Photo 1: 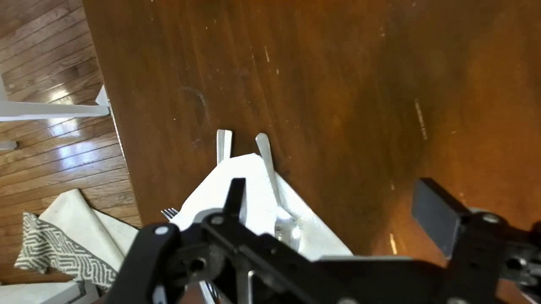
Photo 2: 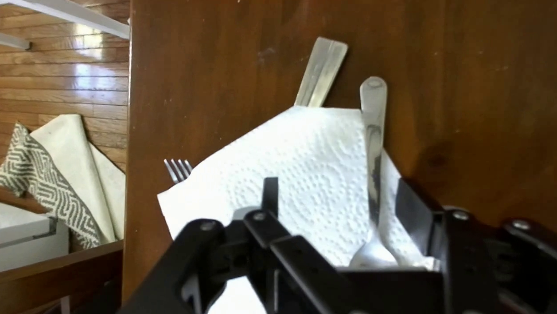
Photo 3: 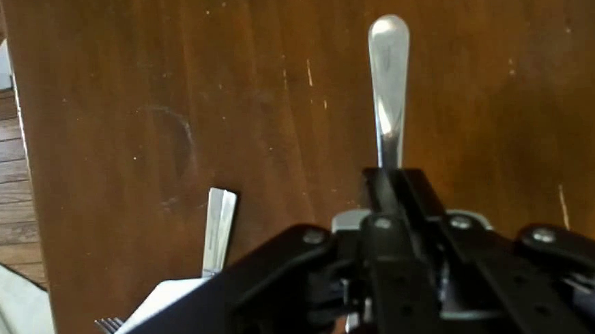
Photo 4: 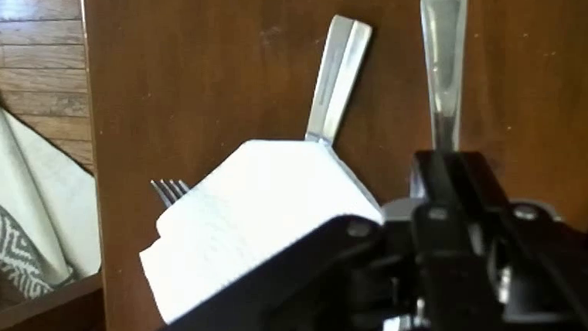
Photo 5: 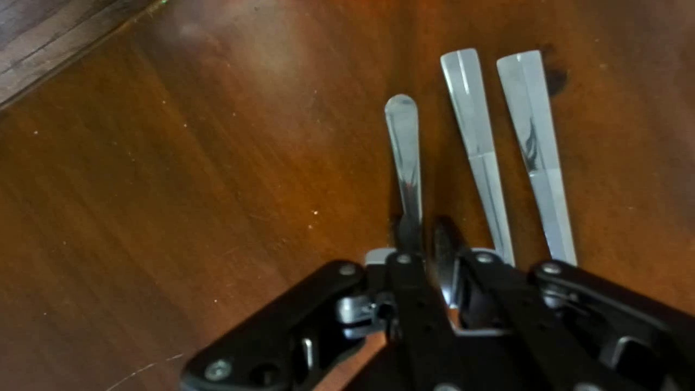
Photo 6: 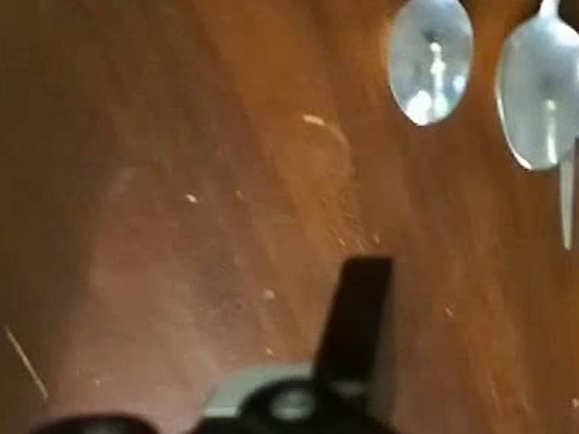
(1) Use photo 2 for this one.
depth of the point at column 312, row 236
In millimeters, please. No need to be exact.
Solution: 180 millimeters
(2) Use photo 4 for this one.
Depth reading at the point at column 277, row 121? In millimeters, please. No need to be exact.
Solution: 267 millimeters
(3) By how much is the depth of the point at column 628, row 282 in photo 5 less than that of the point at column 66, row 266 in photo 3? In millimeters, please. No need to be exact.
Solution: 186 millimeters
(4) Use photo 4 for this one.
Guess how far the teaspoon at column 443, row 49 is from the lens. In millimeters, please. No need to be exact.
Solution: 162 millimeters
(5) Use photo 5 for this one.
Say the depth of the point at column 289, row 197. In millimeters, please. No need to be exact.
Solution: 173 millimeters
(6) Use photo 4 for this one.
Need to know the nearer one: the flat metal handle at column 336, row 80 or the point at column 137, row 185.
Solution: The flat metal handle at column 336, row 80
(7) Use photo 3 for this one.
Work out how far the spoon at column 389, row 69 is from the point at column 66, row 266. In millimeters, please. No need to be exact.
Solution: 297 millimeters
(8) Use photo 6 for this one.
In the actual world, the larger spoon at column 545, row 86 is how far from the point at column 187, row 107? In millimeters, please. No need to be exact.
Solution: 134 millimeters
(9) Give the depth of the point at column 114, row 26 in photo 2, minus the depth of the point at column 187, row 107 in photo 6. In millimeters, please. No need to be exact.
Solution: 730 millimeters
